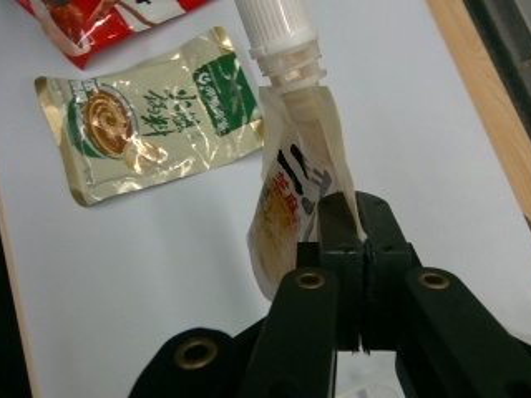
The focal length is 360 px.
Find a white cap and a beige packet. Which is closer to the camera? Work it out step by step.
White cap: at (276, 19), depth ≈ 8.8 cm
Beige packet: at (156, 121), depth ≈ 32.8 cm
Depths: 8.8 < 32.8
Answer: white cap
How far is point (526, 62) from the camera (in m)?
1.390
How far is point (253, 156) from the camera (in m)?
0.354
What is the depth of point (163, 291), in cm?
30.1
